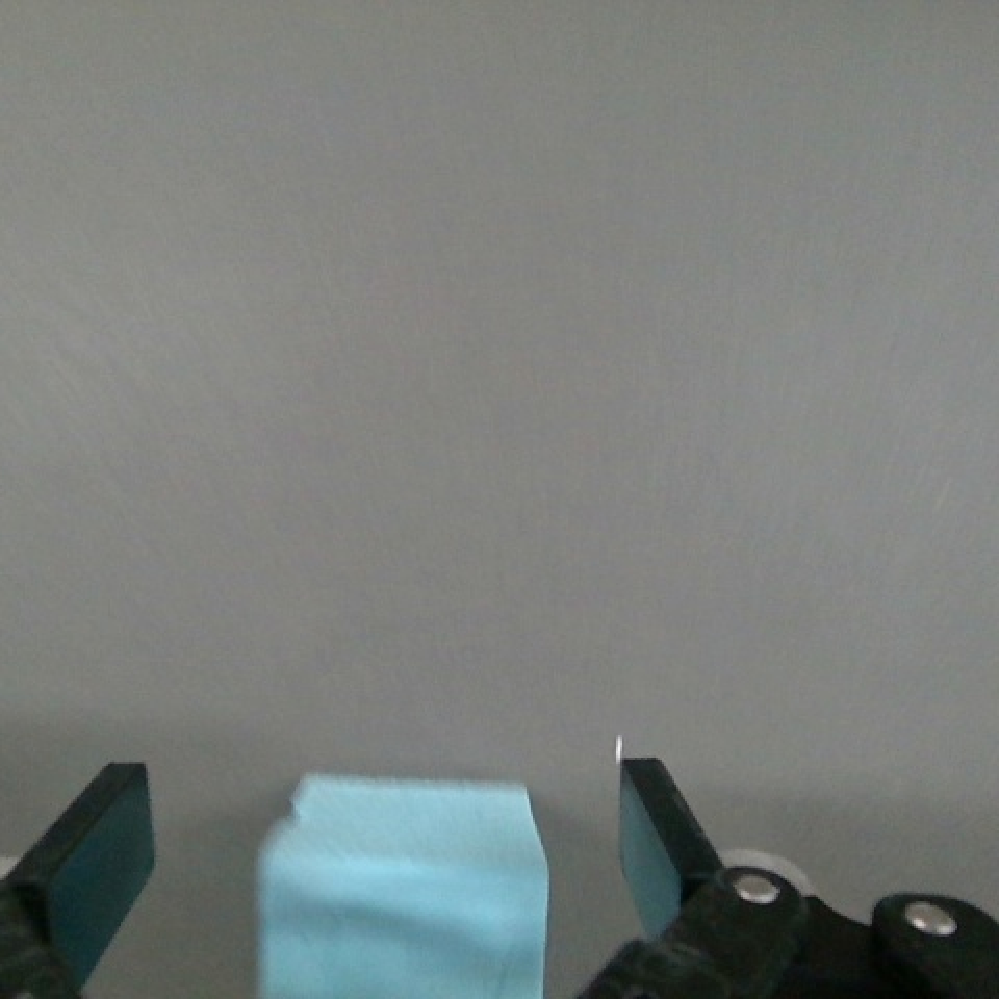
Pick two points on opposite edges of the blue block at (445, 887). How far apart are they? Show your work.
Real size ≈ 6.8 cm
Opposite edges: (259, 887), (548, 887)
Apparent size = 548 - 259 = 289 px
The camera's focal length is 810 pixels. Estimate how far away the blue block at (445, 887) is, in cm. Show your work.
Depth = focal length × real size / apparent size = 810 × 6.8 / 289 = 19.1 cm
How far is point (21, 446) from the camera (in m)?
0.223
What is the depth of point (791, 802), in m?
0.212
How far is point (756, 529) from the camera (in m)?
0.218
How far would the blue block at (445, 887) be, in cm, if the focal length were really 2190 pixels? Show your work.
Depth = focal length × real size / apparent size = 2190 × 6.8 / 289 = 51.5 cm
